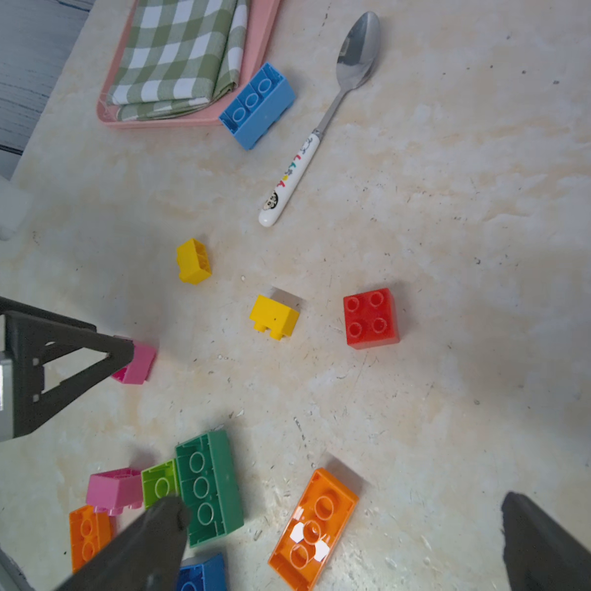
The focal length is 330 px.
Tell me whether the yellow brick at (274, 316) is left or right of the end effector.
Pretty sure it's left.
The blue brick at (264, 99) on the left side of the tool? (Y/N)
Y
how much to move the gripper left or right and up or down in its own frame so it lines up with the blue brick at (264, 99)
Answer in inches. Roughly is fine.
It's 3 in left and 4 in up.
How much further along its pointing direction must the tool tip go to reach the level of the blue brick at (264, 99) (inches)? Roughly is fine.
Close to 10 in.
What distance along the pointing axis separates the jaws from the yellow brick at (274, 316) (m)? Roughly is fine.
Around 0.16 m forward.
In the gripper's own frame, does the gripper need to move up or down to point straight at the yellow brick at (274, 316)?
Move the gripper down.
